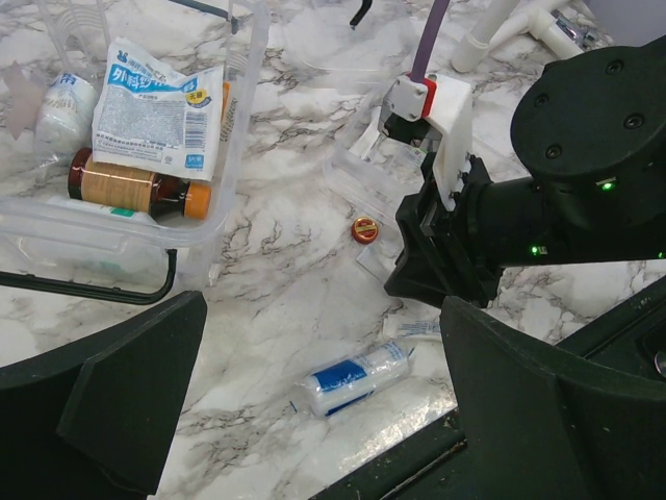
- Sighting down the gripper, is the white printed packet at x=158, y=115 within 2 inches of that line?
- No.
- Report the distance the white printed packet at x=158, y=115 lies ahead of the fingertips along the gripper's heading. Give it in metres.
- Around 0.203 metres.
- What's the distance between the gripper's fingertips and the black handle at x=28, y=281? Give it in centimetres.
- Around 19.4 centimetres.
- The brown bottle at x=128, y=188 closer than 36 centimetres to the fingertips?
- Yes.
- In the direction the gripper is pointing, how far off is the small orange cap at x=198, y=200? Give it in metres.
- Around 0.160 metres.
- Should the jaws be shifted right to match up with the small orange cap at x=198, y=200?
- No.
